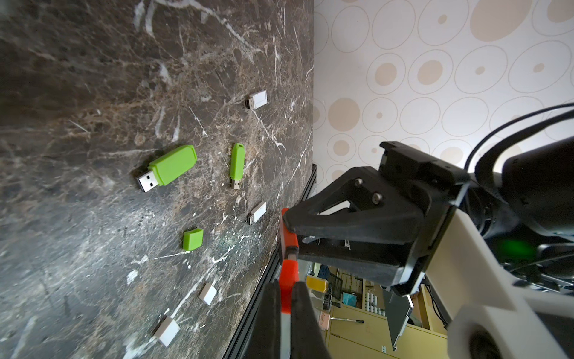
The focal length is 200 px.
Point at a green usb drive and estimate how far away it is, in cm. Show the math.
Pixel: (170, 166)
Opposite edges: (139, 183), (196, 153)
Apparent size = √((196 - 139)² + (183 - 153)²) = 64 px
Real size ≈ 5.2 cm
Distance from the camera = focal length × real size / apparent size = 200 × 5.2 / 64 = 16.2 cm
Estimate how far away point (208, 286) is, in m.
0.233
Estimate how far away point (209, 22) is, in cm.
19.7
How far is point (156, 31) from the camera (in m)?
0.149
